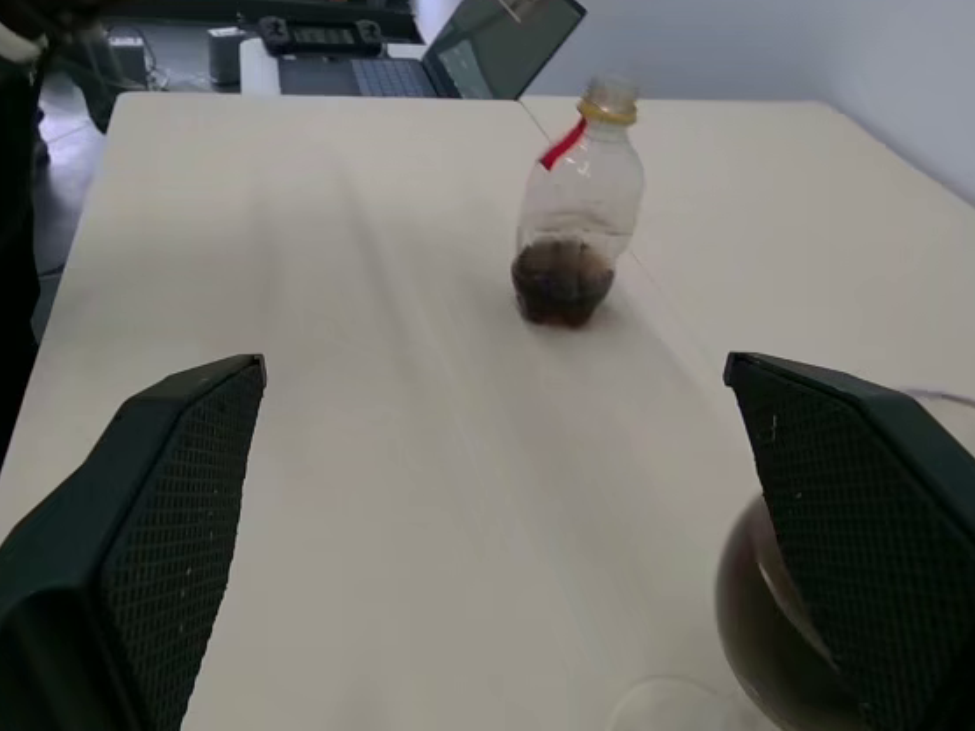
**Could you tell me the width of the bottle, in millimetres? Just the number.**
66

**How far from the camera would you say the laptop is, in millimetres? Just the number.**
1011

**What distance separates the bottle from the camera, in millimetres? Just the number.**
394

